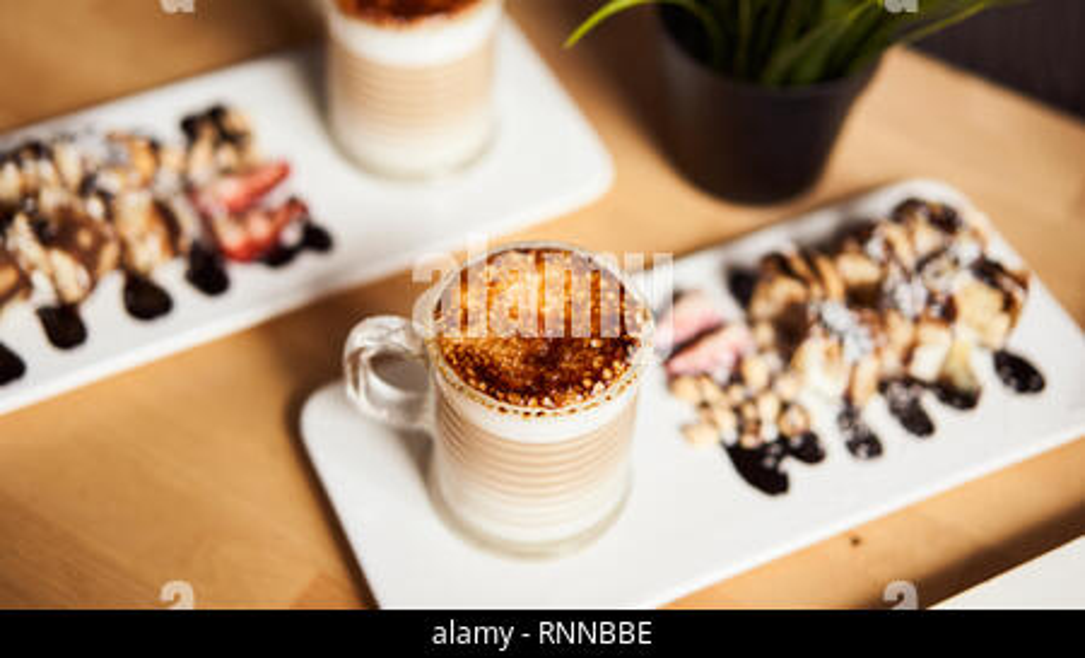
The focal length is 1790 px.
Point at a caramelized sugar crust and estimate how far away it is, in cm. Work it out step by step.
Pixel: (538, 329)
Edge pixels: (435, 321), (642, 331)
Size in pixels = sqrt((642 - 435)^2 + (331 - 321)^2) = 207 px
Physical size: about 7.6 cm
Depth = focal length * physical size / size in pixels = 1790 * 7.6 / 207 = 65.7 cm
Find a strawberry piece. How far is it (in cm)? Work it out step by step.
Pixel: (254, 230)
Edge pixels: (218, 244), (307, 208)
Size in pixels = sqrt((307 - 218)^2 + (244 - 208)^2) = 96 px
Physical size: about 4.2 cm
Depth = focal length * physical size / size in pixels = 1790 * 4.2 / 96 = 78.3 cm
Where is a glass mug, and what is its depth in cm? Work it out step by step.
Pixel: (517, 439)
Edge pixels: (365, 321), (625, 497)
Size in pixels = sqrt((625 - 365)^2 + (497 - 321)^2) = 314 px
Physical size: about 11.8 cm
Depth = focal length * physical size / size in pixels = 1790 * 11.8 / 314 = 67.3 cm
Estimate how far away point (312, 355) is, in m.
0.767
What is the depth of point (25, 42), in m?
0.863
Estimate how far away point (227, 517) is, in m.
0.727
